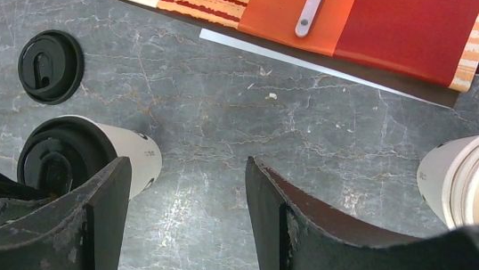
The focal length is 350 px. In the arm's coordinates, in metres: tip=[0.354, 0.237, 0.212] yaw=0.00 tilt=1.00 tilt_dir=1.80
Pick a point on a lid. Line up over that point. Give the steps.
Lid: at (50, 62)
Going straight down, the gripper lands at: (259, 155)
Gap right in the image ~ -0.232 m
Gap up in the image ~ 0.106 m
Image right, in the arm's axes = (cos(yaw), sin(yaw)) = (cos(0.00), sin(0.00)) = (1.000, 0.000)
Image up, in the arm's axes = (-sin(yaw), cos(yaw)) = (0.000, 1.000)
Move = gap right * image right + gap up * image up = -0.232 * (1.000, 0.000) + 0.106 * (0.000, 1.000) = (-0.232, 0.106) m
Goal = tip + move = (0.354, 0.237) + (-0.232, 0.106) = (0.122, 0.343) m
Length of the move = sqrt((-0.232)**2 + 0.106**2) = 0.255 m
Lined up already (within 0.02 m)? 0.255 >= 0.02, so no
